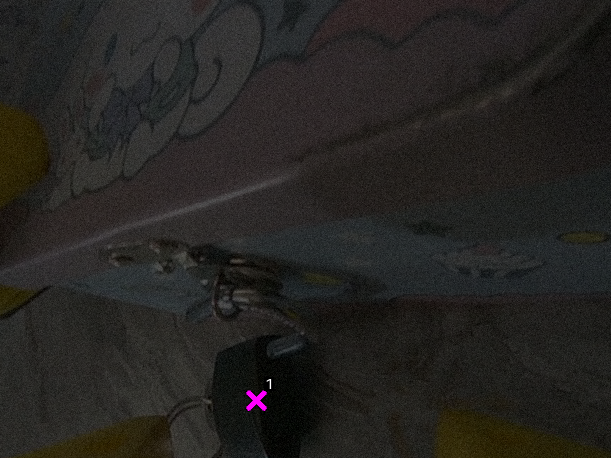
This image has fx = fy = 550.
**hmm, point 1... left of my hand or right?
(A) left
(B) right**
(A) left

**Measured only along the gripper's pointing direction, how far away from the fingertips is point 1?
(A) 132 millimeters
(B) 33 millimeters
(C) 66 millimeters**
(B) 33 millimeters

